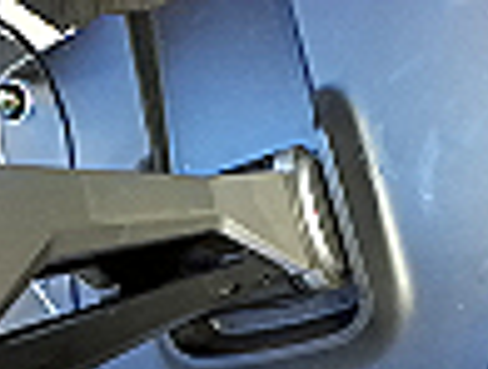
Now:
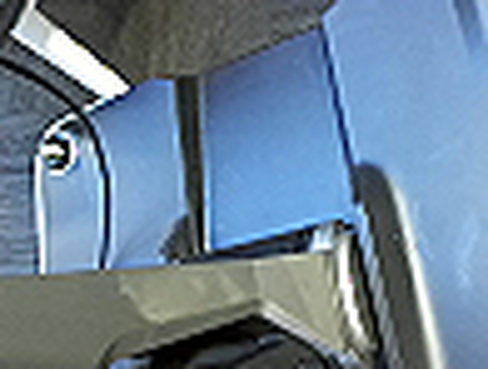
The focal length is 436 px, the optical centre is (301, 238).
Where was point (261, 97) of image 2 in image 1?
[218, 29]
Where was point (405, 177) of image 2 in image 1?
[366, 100]
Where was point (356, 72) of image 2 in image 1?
out of view
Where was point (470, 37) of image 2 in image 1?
out of view
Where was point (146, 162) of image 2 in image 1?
[105, 104]
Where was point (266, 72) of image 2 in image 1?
[222, 2]
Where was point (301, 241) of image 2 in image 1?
[262, 170]
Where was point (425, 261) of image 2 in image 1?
[389, 182]
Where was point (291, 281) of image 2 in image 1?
[251, 200]
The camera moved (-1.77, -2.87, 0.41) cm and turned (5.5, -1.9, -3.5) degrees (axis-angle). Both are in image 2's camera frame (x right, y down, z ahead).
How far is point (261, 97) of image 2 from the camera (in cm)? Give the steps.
In image 1: (218, 29)
Lens distortion: small
With the camera's turn undone = (218, 29) rotated by (-5.5, 1.9, 3.5) degrees = (247, 75)
Parallax in y = 75 − 97 = -22 px
Pixels from centre = 75 − 238 = -163 px
Depth = (focal length × move down − pixels from centre × move ahead) ÷ parallax = (436 × (-2.87) − (-163) × 0.41) ÷ (-22) = (-1251.32 − (-66.83)) ÷ (-22) = -1184.49 ÷ (-22) = 53.8 cm
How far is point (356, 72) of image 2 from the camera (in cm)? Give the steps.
In image 1: out of view, so can't triangulate
Depth ≈ 44.5 cm
